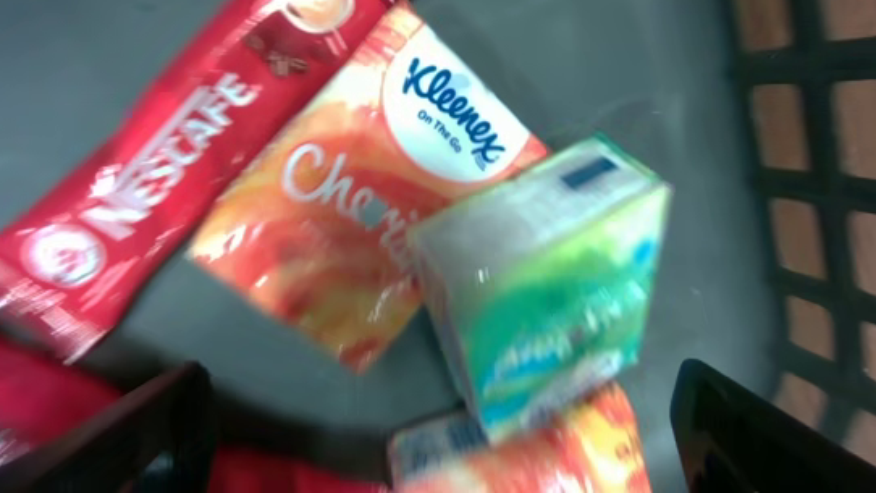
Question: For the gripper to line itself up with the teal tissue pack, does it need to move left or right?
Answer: Right

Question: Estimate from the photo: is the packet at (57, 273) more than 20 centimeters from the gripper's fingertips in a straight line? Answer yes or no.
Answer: No

